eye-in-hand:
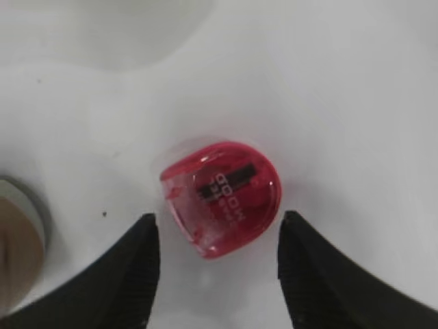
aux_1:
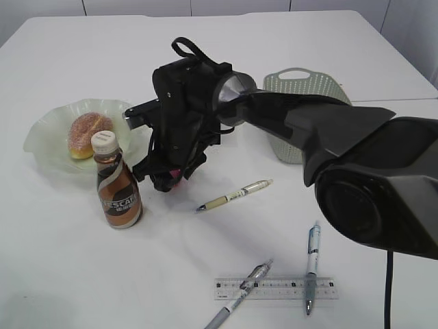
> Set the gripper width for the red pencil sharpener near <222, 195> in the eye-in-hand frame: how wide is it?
Something like 4.1 cm.
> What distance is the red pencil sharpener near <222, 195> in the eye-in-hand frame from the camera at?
Maybe 11.7 cm.
